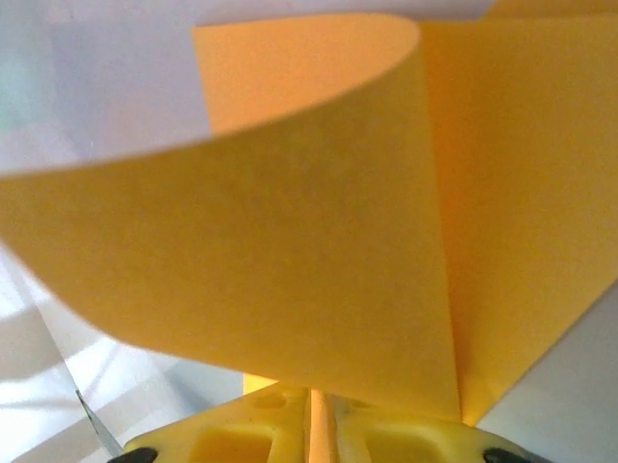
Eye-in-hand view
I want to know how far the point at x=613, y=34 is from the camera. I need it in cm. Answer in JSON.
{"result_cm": 3.9}
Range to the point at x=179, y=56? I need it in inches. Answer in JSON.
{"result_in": 3.5}
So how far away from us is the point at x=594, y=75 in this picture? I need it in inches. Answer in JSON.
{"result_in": 1.6}
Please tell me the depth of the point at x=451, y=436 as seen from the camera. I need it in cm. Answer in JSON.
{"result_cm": 6.7}
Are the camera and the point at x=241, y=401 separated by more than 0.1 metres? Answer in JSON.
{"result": false}
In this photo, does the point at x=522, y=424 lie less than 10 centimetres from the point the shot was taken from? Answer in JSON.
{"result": true}
